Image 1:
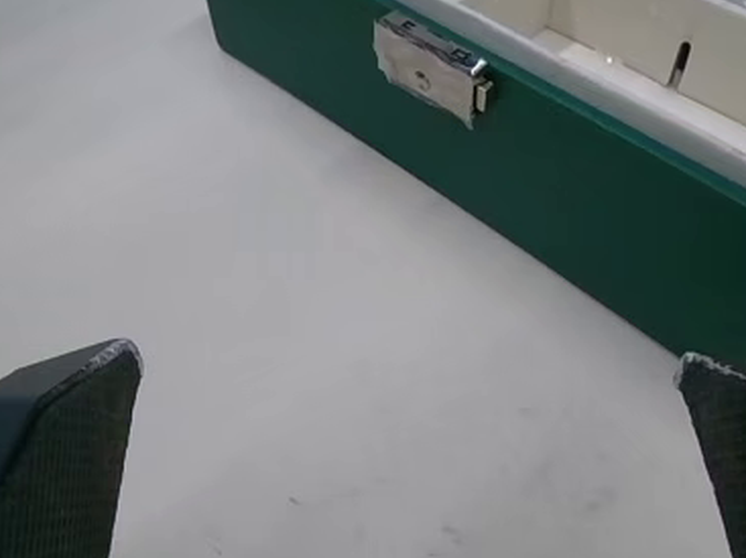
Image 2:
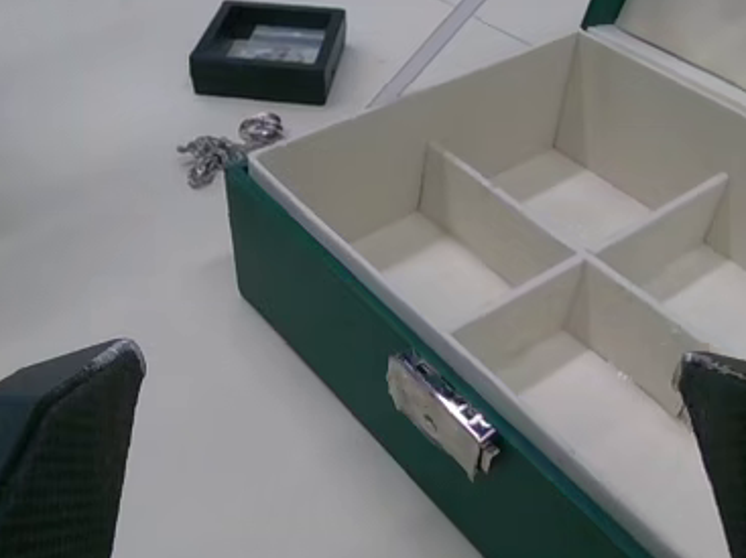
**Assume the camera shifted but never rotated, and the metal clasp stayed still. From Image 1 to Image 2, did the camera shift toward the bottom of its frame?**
no

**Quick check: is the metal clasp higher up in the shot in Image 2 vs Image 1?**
no

